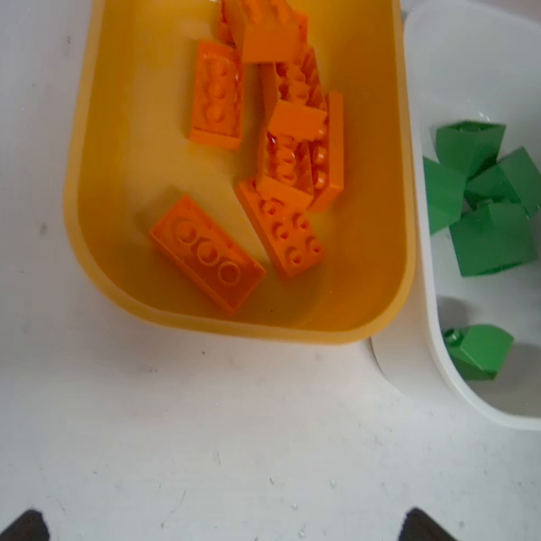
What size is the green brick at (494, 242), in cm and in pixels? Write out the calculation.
True span ≈ 4.3 cm
Edges: (484, 203), (501, 270)
Span in the image = √((501 − 484)² + (270 − 203)²) = 69 px
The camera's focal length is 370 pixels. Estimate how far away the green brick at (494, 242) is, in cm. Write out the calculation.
Depth = focal length × true span ÷ span in the image = 370 × 4.3 ÷ 69 = 23.1 cm
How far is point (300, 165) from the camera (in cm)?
22.7
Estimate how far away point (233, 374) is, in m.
0.215
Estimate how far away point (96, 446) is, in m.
0.190
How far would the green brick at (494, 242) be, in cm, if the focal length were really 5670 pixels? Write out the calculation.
Depth = focal length × true span ÷ span in the image = 5670 × 4.3 ÷ 69 = 353.3 cm
